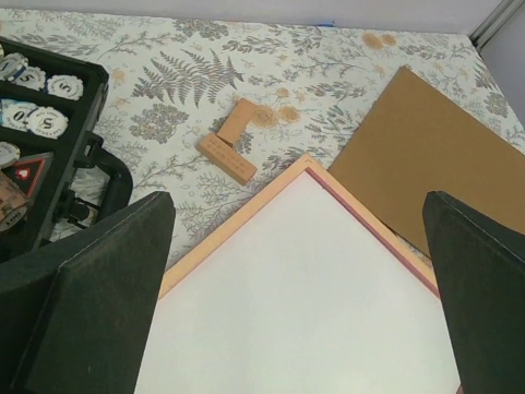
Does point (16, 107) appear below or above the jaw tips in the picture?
Above.

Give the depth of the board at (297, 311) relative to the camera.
0.509 metres.

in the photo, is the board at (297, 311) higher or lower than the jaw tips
Lower.

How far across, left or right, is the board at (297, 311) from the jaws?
0.009 metres left.

